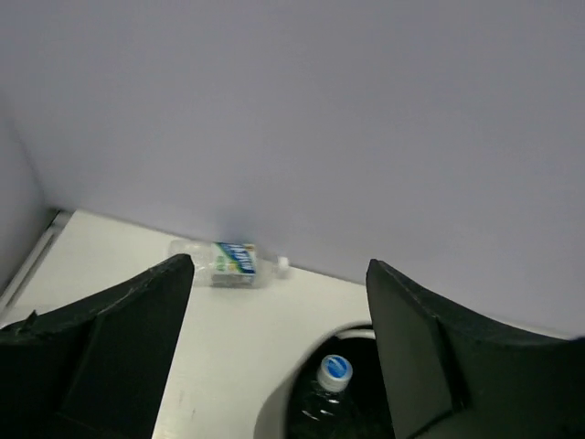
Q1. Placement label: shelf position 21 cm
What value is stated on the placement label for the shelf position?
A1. The stated shelf position is 21 cm.

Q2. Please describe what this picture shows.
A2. The picture shows two dark gripper fingers above a white surface, with a clear bottle lying on its side near a plain grey wall and another bottle with a blue cap inside a dark, round-rimmed container.

Q3. Measure how far the spot at pixel (191, 349) and the counter seen at (220, 330) are from each other. In metres, please.
A3. 0.052

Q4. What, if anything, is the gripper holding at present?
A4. The gripper does not appear to be holding anything between its fingers.

Q5. How far from the camera would you say the bottle seen at (208, 267) is (metres)?
A5. 0.573

Q6. Now find how far the point seen at (235, 259) is from the bottle seen at (208, 267). In metres, please.
A6. 0.046

Q7. Between the spot at pixel (358, 176) and the point seen at (235, 259), which is at greater depth?
A7. point seen at (235, 259)

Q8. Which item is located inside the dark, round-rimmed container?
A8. A bottle with a light blue cap is inside the dark container.

